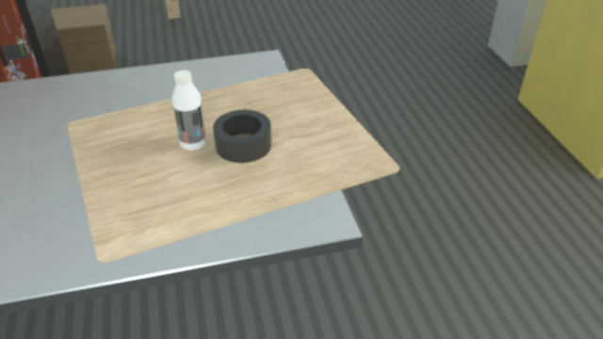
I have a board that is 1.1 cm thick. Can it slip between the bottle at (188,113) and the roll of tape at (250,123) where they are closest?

Yes.

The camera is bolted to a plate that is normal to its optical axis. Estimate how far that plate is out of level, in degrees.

Approximately 50 deg.

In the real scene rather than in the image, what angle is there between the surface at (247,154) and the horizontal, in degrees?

Approximately 90 deg.

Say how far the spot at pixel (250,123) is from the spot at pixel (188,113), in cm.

Approximately 13.3 cm.

